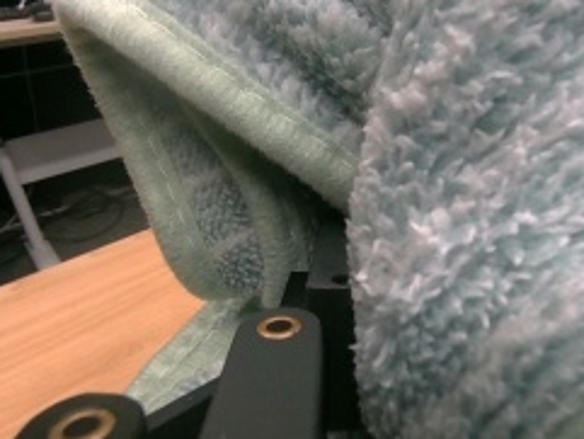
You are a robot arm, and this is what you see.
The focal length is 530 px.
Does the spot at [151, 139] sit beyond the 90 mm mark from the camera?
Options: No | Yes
Yes

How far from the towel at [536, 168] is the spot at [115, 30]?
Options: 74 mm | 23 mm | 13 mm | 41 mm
74 mm

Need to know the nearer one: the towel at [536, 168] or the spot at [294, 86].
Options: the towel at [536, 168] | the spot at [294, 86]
the towel at [536, 168]

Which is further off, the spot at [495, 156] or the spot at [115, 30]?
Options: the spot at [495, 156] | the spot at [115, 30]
the spot at [115, 30]

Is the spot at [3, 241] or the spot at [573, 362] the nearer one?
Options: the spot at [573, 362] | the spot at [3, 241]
the spot at [573, 362]

